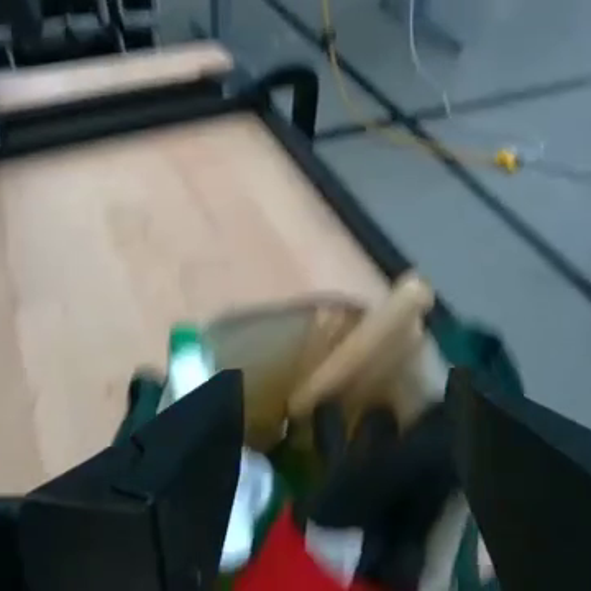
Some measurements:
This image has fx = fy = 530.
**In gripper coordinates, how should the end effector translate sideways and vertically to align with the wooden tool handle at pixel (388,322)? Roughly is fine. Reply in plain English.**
The alignment correction needed for the wooden tool handle at pixel (388,322) in the gripper's own frame is 3 cm to the right and 4 cm down.

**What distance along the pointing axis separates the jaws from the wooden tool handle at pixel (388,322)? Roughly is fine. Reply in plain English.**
The forward offset of the wooden tool handle at pixel (388,322) from the gripper's fingertips along the approach axis is 13 cm.

